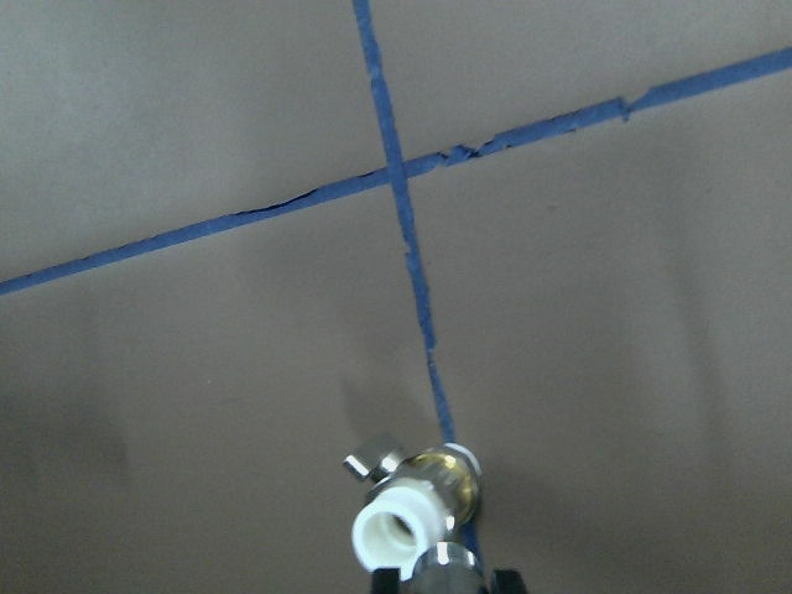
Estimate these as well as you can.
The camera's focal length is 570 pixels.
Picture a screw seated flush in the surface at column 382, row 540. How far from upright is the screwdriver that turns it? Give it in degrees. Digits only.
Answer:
28
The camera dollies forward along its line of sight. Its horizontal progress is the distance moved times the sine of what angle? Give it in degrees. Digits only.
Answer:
22
